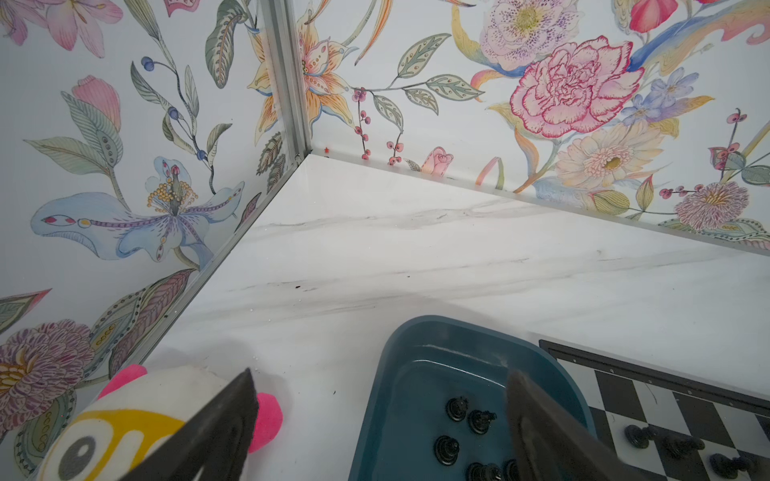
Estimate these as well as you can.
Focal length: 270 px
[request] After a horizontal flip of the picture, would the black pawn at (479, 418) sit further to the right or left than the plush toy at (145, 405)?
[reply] left
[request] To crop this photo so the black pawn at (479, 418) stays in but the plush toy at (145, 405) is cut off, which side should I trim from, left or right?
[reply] left
